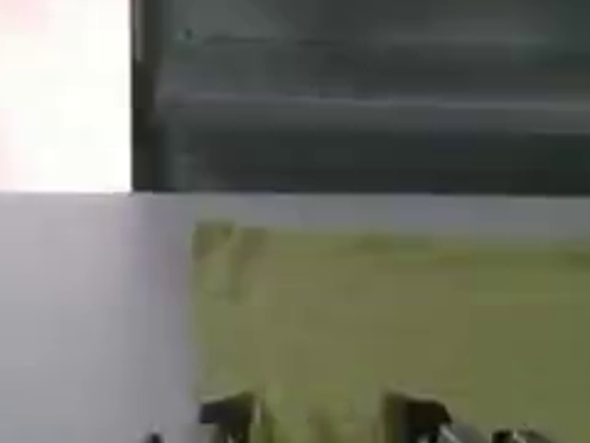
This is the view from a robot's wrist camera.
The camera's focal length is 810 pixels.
### Along the viewing direction, how far away is the surface at [74, 419] in centimeters? Roughly is fine. Say it as you would aloud.
thirty centimetres

### Tell me by how much the surface at [92, 331] is farther from the camera than the green hem at [320, 419]. Measure in centimeters. Roughly is fine. Say it as you would aloud.
five centimetres

### What's the distance to the surface at [546, 274] from the camera position in centimeters? Roughly is fine. Say it as you would aloud.
forty-five centimetres

### Seen from the camera, which is farther off, the surface at [200, 18] or the surface at [303, 382]?
the surface at [200, 18]

